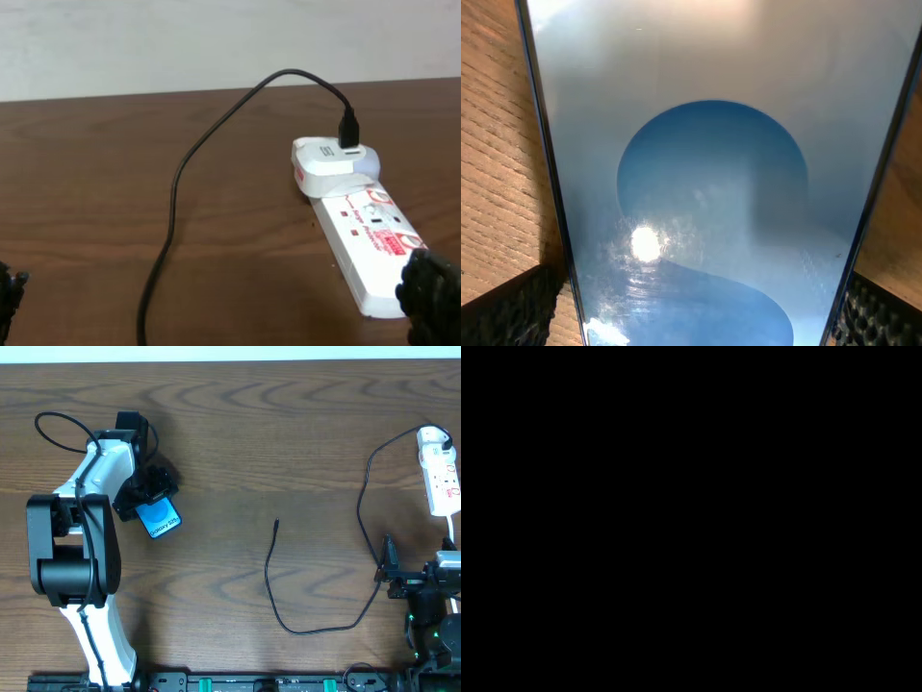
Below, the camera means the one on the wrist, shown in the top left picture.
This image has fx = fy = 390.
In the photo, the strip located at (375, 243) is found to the right of the gripper.
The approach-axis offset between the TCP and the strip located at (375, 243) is 0.16 m.
